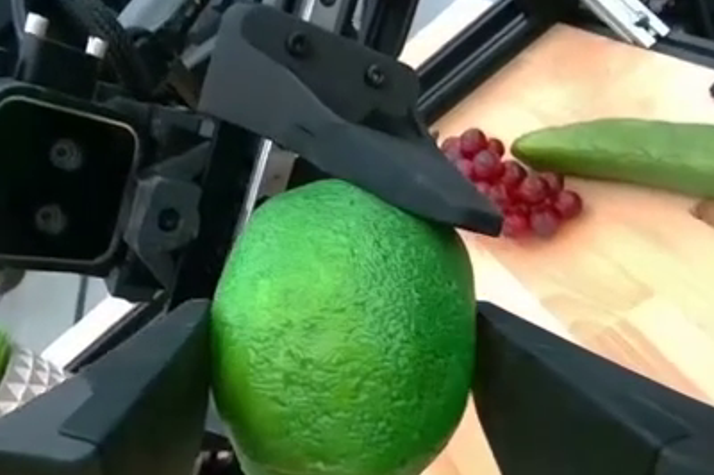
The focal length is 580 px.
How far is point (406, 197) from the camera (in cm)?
10.5
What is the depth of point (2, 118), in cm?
13.8
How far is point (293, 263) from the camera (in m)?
0.097
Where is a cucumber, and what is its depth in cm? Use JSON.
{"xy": [700, 159], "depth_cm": 30.7}
